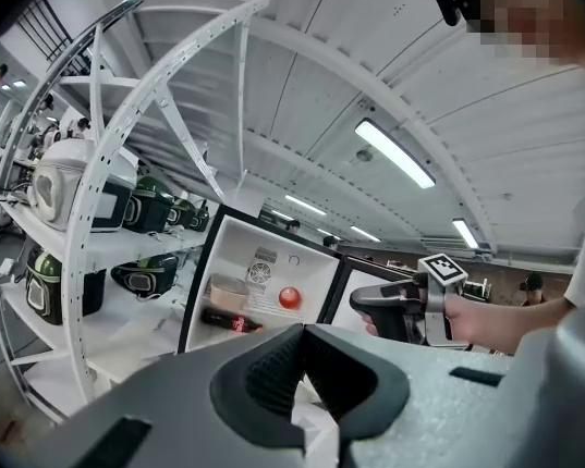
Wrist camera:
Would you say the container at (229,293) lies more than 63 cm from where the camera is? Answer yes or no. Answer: no
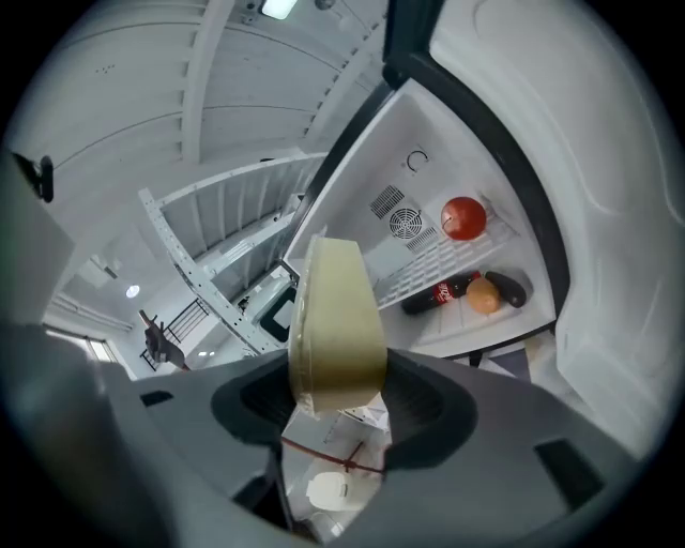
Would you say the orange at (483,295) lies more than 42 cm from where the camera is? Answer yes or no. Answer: no
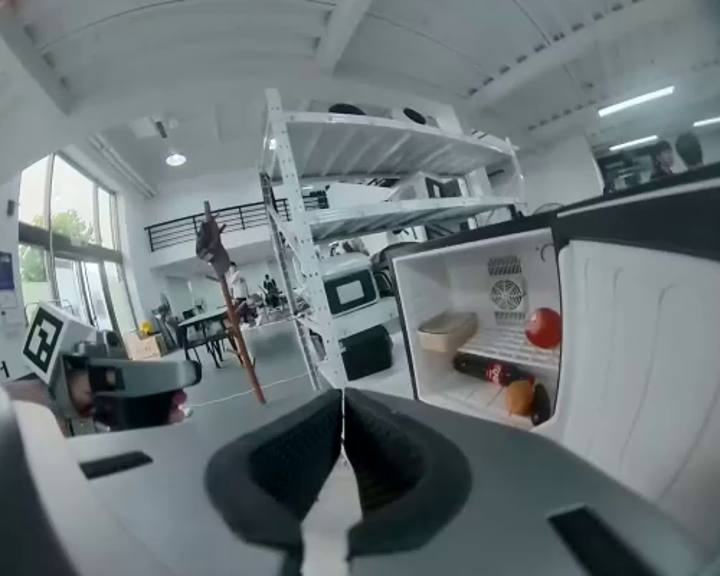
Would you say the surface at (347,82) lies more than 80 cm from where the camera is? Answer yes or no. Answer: yes
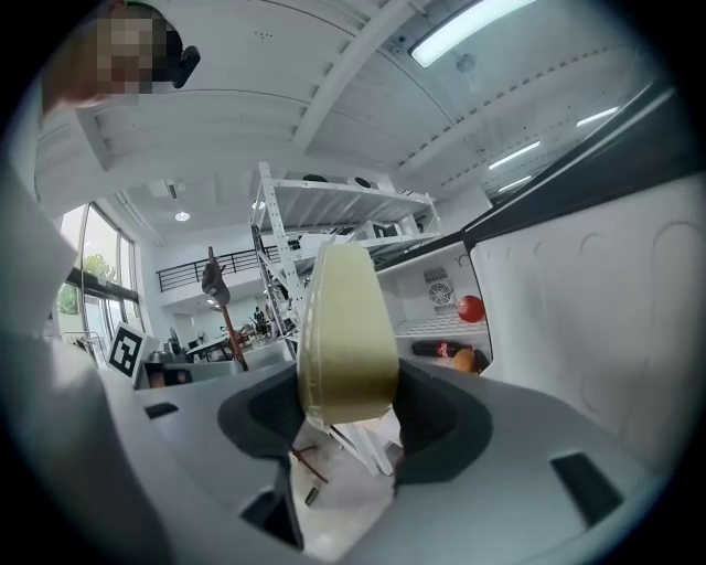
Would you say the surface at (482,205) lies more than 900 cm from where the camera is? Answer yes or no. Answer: no
